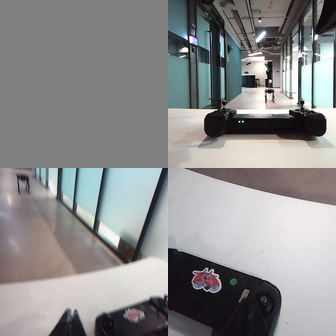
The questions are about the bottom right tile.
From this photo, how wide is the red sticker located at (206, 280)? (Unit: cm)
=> 4.0
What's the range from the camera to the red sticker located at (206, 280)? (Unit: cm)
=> 27.8
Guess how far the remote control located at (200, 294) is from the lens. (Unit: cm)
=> 26.7
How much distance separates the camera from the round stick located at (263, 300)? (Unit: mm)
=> 243
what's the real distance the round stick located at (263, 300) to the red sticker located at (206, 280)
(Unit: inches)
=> 3.4
